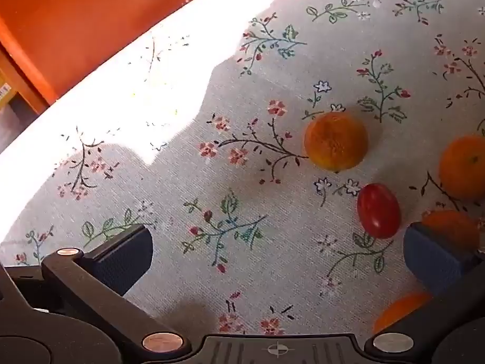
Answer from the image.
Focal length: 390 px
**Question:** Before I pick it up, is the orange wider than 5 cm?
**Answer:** No.

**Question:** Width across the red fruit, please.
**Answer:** Something like 2.0 cm.

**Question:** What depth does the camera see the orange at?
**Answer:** 18.3 cm from the camera.

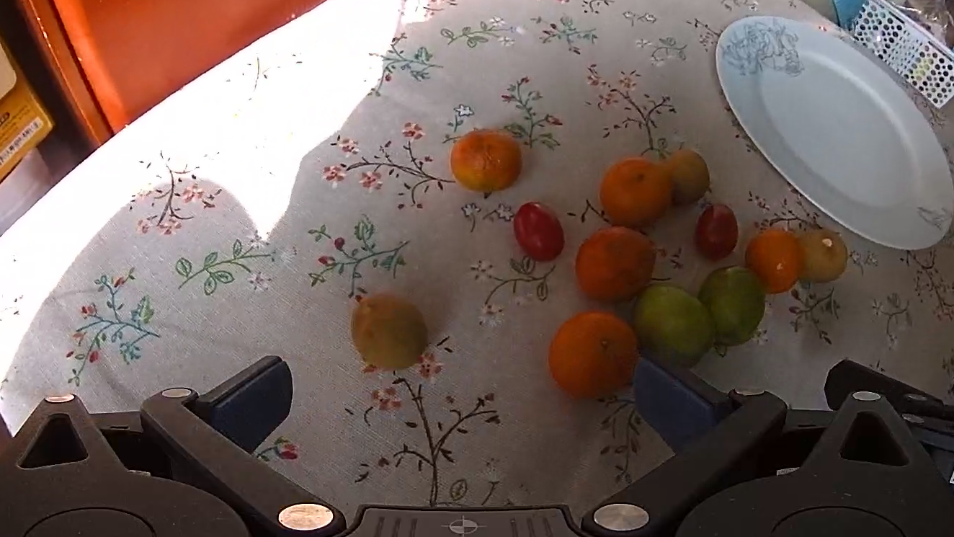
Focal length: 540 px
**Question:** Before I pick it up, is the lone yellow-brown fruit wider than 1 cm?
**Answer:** Yes.

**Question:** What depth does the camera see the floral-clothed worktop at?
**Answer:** 25.9 cm from the camera.

